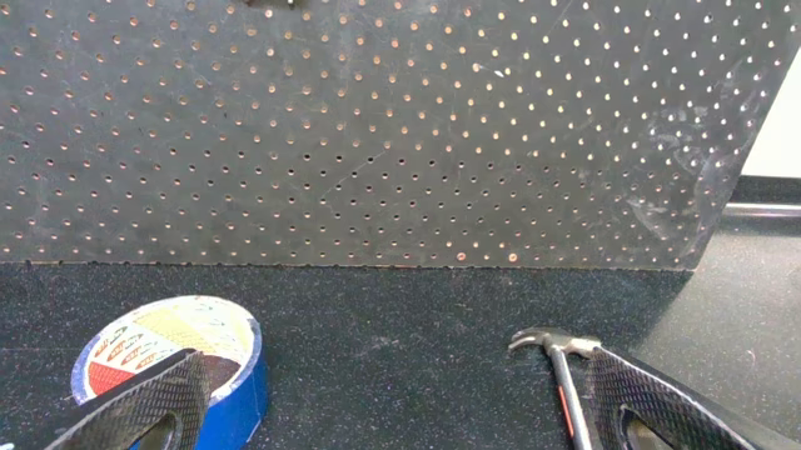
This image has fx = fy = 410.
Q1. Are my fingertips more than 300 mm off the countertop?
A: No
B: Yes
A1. A

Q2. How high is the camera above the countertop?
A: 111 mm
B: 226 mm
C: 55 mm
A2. B

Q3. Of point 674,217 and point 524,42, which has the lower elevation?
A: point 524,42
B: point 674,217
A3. B

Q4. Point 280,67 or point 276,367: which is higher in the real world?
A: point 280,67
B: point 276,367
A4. A

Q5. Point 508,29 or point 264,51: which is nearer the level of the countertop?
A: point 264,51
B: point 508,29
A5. A

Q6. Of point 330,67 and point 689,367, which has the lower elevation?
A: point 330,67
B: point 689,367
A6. B

